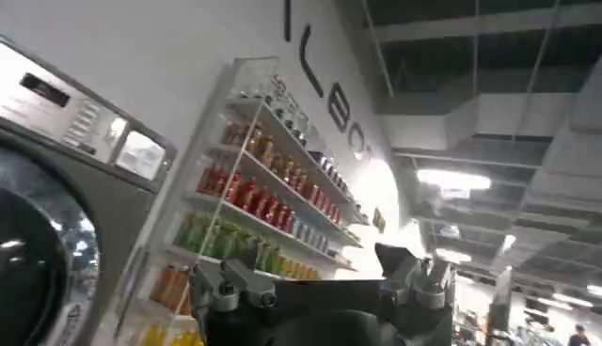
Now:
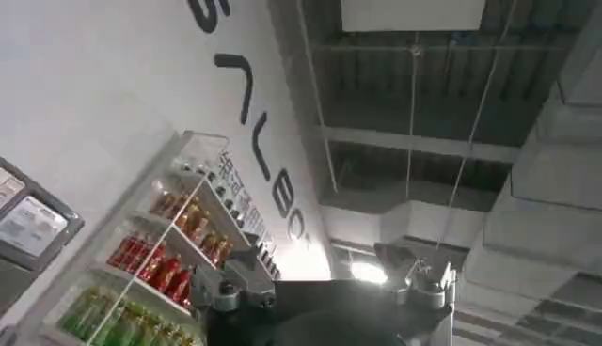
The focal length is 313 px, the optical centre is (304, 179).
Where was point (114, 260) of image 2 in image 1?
[202, 188]
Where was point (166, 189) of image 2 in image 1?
[229, 120]
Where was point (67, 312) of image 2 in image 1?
[178, 233]
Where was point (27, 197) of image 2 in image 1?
[132, 132]
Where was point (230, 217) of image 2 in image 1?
[293, 137]
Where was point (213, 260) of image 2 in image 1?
[284, 180]
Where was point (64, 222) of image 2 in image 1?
[162, 150]
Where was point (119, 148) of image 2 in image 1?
[181, 87]
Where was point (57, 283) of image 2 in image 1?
[164, 211]
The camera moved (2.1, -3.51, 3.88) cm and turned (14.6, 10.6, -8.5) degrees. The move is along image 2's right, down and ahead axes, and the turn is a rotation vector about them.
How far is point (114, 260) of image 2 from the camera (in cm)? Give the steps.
Match in image 1: (202, 188)
Lens distortion: small
Corrected for the turn = (202, 188) rotated by (-14.6, -10.6, 8.5) degrees = (121, 252)
Shift in y = 252 - 260 = -8 px, too small to triangulate
Depth ≈ 162.7 cm
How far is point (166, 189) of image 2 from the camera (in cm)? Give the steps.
Match in image 1: (229, 120)
Lens distortion: small
Corrected for the turn = (229, 120) rotated by (-14.6, -10.6, 8.5) degrees = (171, 184)
Shift in x = 171 - 166 = 5 px, too small to triangulate
Depth ≈ 194.1 cm
